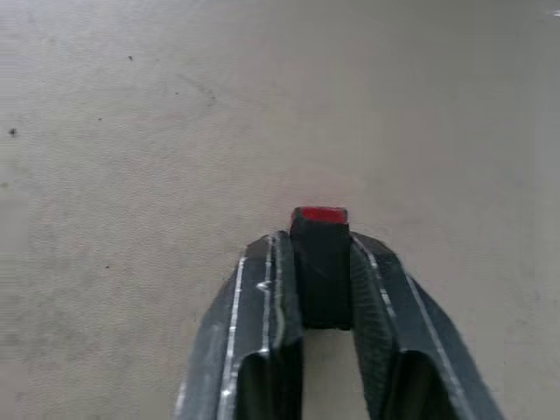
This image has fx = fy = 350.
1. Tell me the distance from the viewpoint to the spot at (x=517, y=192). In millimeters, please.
Roughly 121 millimeters from the viewpoint.
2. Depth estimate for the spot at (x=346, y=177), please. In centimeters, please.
Roughly 11.5 centimeters.
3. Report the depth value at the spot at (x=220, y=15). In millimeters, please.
127 millimeters.
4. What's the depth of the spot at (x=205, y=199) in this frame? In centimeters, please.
The spot at (x=205, y=199) sits about 10.7 centimeters away.
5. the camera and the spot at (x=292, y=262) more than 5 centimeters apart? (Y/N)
Y
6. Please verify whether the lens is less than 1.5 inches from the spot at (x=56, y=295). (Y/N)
N
